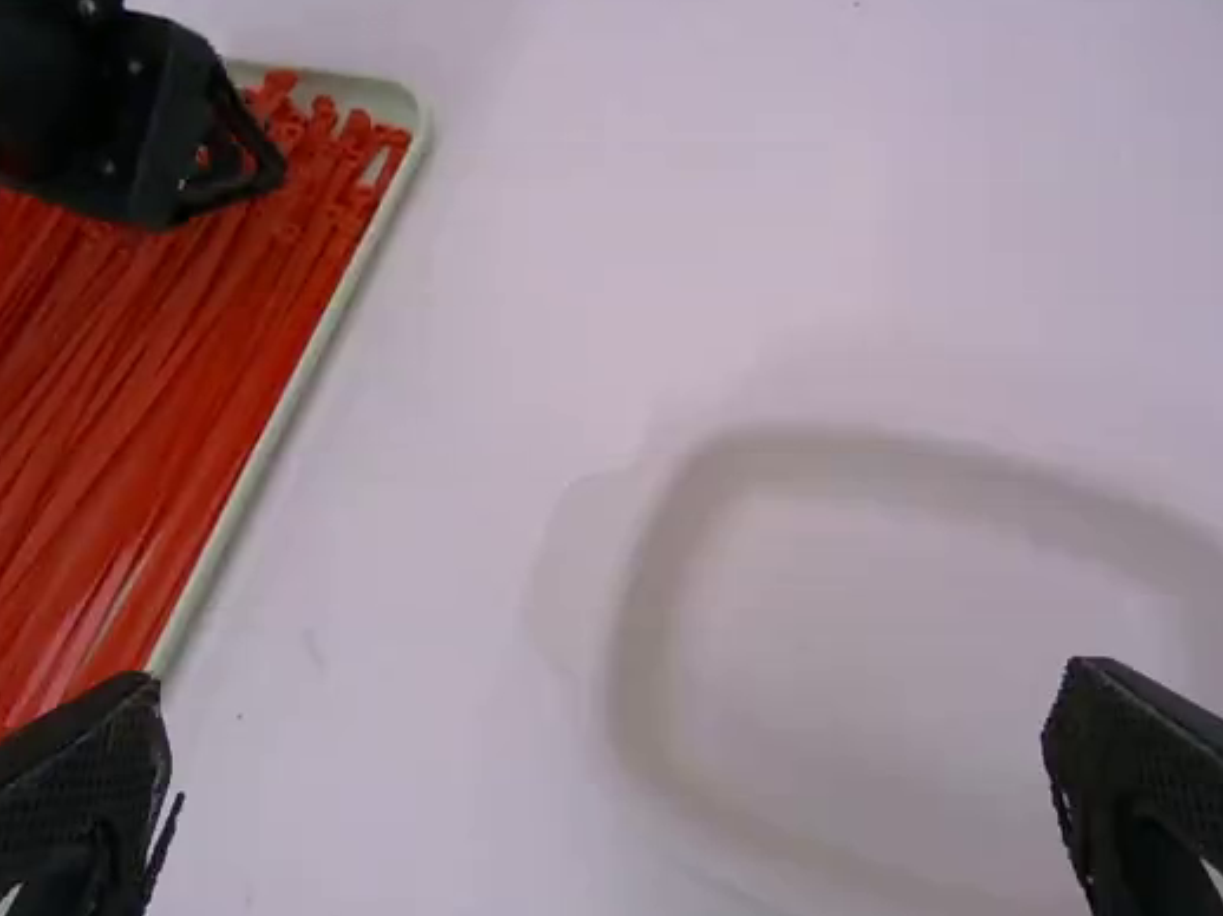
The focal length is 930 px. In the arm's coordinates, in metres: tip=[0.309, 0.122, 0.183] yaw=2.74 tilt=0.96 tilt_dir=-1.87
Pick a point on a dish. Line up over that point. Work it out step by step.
Dish: pixel (912, 655)
Where the gripper would land: (714, 826)
Offset right in the image ~ 0.065 m
Offset up in the image ~ 0.052 m
Image right, in the arm's axes = (cos(yaw), sin(yaw)) = (cos(2.74), sin(2.74)) = (-0.920, 0.391)
Image up, in the arm's axes = (-sin(yaw), cos(yaw)) = (-0.391, -0.920)
Move = offset right * image right + offset up * image up = 0.065 * (-0.920, 0.391) + 0.052 * (-0.391, -0.920) = (-0.080, -0.022) m
Target = tip + move = (0.309, 0.122) + (-0.080, -0.022) = (0.229, 0.100) m
Distance to move = sqrt((-0.080)**2 + (-0.022)**2) = 0.083 m
Already lined up (within 0.02 m)? 0.083 >= 0.02, so no
